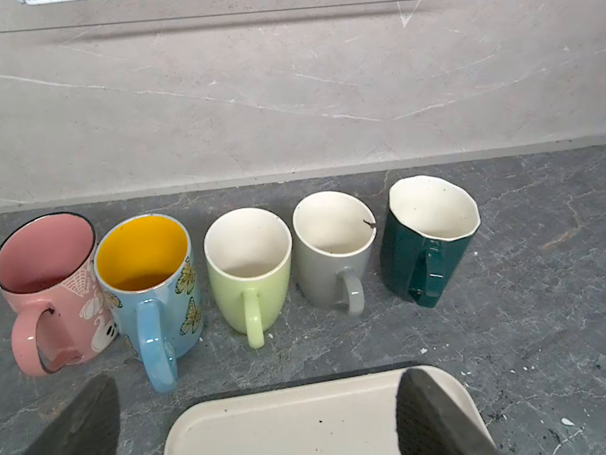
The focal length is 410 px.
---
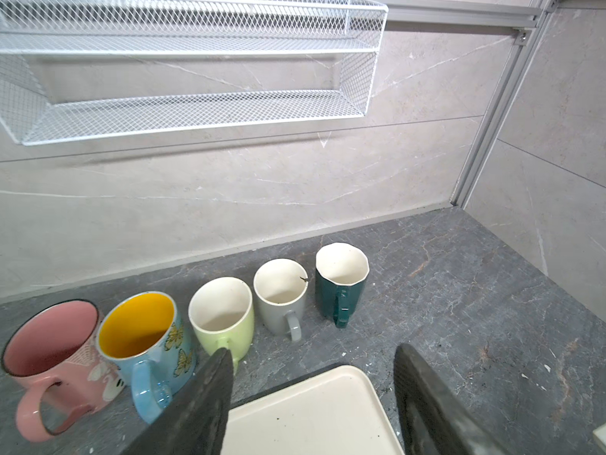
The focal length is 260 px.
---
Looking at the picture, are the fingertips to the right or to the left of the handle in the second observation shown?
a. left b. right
b. right
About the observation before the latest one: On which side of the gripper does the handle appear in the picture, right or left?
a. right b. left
b. left
